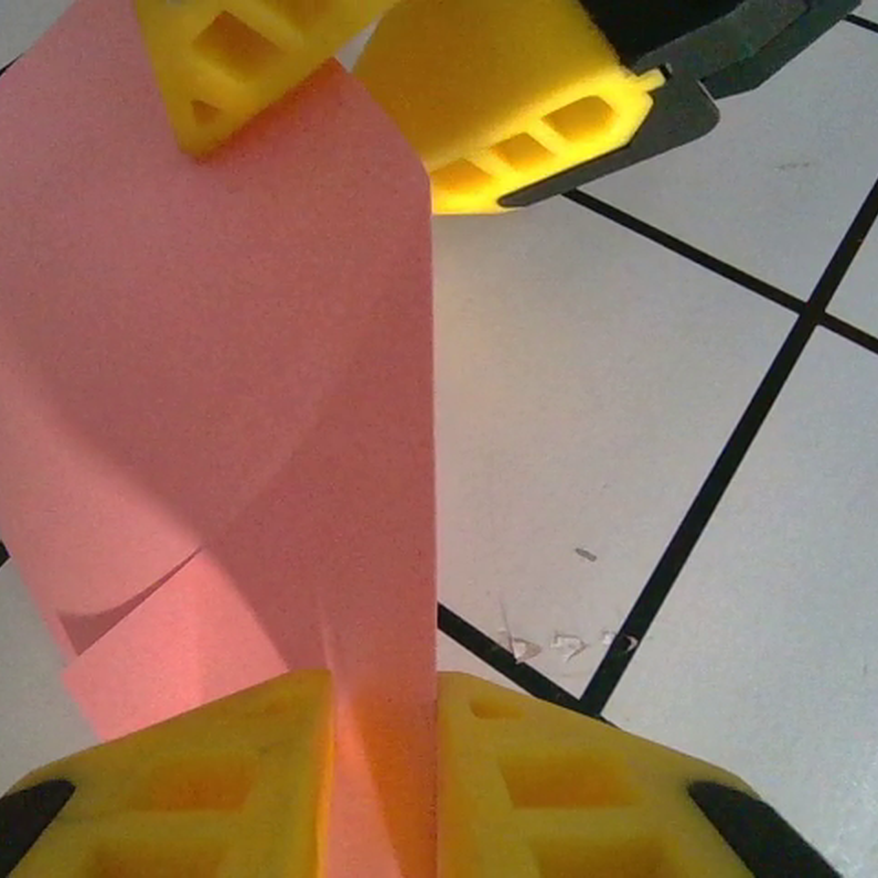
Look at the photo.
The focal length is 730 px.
* **tip-to-paper at x=187, y=366 offset:** 0.031 meters to the left, 0.031 meters up, 0.043 meters forward.
